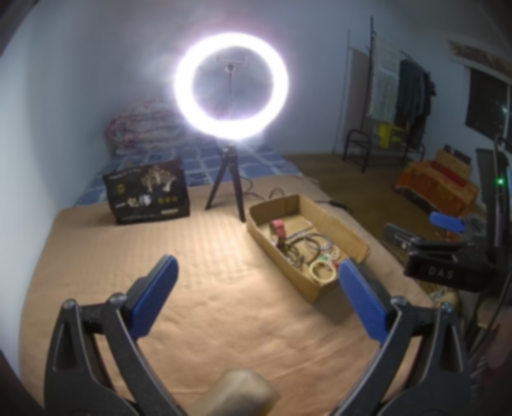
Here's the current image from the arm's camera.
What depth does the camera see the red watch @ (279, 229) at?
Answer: 40.7 centimeters
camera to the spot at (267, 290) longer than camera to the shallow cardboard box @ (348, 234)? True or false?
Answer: false
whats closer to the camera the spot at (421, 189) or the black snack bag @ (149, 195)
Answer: the black snack bag @ (149, 195)
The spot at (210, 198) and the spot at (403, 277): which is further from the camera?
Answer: the spot at (210, 198)
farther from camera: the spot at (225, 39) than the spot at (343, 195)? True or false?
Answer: false
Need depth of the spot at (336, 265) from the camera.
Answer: 38.4 centimeters
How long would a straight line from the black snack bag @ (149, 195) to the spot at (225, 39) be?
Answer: 42.7 centimeters
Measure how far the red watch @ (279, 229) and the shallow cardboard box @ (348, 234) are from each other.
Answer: 16.5 centimeters
